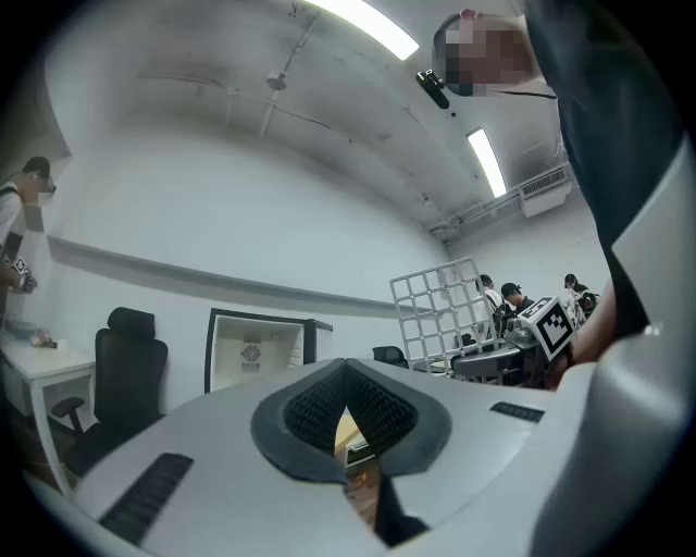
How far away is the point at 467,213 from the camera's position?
2622 millimetres

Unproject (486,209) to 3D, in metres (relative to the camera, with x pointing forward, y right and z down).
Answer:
(2.467, 2.698, -1.320)

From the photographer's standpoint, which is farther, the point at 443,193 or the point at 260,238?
the point at 443,193

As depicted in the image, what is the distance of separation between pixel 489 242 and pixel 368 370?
4.040 meters

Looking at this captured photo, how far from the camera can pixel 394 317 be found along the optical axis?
6.388 feet

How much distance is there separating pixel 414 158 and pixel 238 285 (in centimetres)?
264.1

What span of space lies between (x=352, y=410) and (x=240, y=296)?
1.305 meters

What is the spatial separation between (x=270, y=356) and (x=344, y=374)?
86.3 cm

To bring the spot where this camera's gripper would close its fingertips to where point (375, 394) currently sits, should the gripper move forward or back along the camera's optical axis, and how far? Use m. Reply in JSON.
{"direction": "back", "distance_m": 0.036}

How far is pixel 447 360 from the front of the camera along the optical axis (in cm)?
22.2

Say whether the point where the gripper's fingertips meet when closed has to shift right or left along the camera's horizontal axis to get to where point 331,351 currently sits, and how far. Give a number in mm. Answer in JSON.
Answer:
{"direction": "left", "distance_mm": 110}

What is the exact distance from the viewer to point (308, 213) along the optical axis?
5.016 ft

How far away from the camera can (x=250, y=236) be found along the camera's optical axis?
115.2 centimetres

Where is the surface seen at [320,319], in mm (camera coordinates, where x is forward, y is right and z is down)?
(1414, -234, 368)

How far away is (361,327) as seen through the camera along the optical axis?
1625 millimetres

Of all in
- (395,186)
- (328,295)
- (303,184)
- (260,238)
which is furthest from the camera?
(395,186)

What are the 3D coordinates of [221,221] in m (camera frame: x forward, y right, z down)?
(1.042, -0.959, -0.432)

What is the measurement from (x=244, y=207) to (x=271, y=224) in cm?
27.7

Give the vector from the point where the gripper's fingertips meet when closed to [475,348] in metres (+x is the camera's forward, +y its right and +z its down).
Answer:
(0.093, 0.191, 0.056)

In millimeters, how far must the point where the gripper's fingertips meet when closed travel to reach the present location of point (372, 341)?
1678

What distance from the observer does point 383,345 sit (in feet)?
5.624

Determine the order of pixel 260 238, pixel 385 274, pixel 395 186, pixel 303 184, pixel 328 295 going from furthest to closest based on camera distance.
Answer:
pixel 395 186, pixel 385 274, pixel 303 184, pixel 328 295, pixel 260 238

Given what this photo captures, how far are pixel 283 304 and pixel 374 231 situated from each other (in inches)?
55.60

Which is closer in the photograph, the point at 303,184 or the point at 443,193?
the point at 303,184

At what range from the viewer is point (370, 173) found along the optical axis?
2.054m

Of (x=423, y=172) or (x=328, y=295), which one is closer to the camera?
(x=328, y=295)

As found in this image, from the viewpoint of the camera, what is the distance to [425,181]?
2258mm
